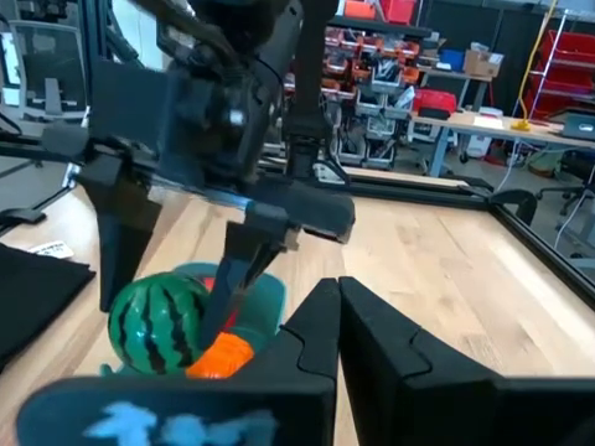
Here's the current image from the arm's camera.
Q: How far is pixel (484, 258) from where the picture was taken? Reply in plain English.
A: Roughly 59.1 cm from the viewpoint.
Q: Estimate depth: pixel (213, 211). Reply in plain English.
A: I'd estimate 62.3 cm.
Q: Depth to pixel (282, 77), please. Reply in plain English.
A: I'd say 25.3 cm.
Q: Which one is deeper in the image, pixel (555, 397) or pixel (123, 71)? Reply in plain English.
A: That would be pixel (123, 71).
